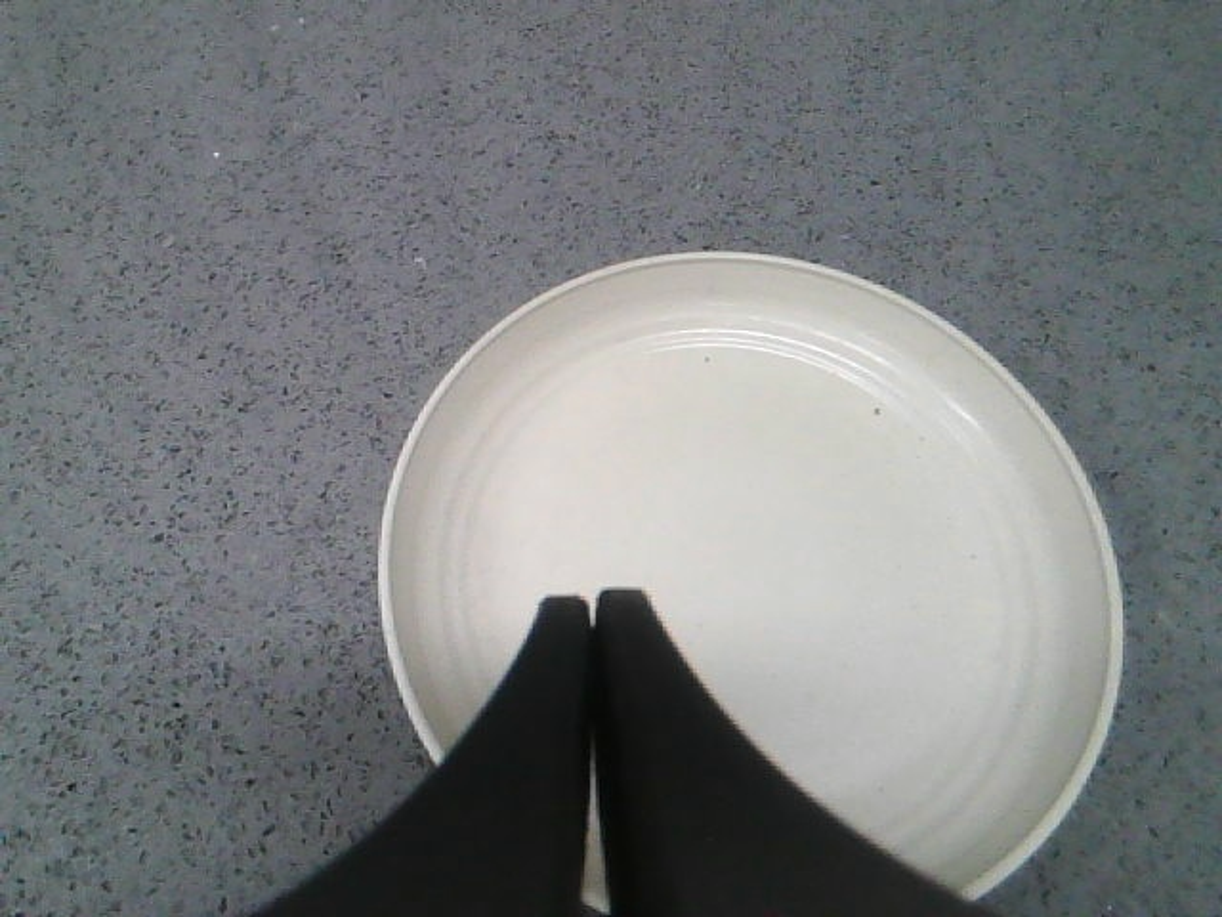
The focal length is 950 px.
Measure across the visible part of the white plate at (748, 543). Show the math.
Real size ≈ 19.5 cm
Opposite edges: (402, 454), (1120, 639)
Size in the image = √((1120 − 402)² + (639 − 454)²) = 741 px
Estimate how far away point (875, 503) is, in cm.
28.7
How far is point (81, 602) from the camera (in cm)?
27.8
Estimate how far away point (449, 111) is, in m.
0.385
